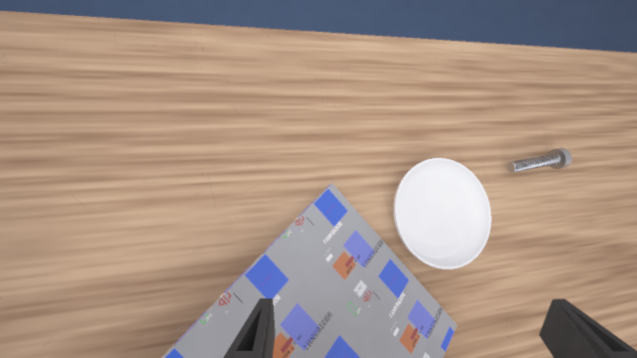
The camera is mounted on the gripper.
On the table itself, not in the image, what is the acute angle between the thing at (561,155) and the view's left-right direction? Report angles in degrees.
12 deg.
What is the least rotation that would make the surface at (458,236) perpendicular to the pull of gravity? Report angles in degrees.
0 deg.
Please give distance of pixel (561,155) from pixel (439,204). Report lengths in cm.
10.6 cm.
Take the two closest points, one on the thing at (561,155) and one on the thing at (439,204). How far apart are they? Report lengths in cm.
3.3 cm.
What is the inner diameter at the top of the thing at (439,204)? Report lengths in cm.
6.7 cm.
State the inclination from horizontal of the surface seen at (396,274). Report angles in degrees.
17 deg.
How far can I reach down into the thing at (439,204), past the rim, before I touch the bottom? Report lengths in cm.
1.0 cm.
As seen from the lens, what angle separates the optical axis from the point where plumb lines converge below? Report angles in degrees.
20 deg.
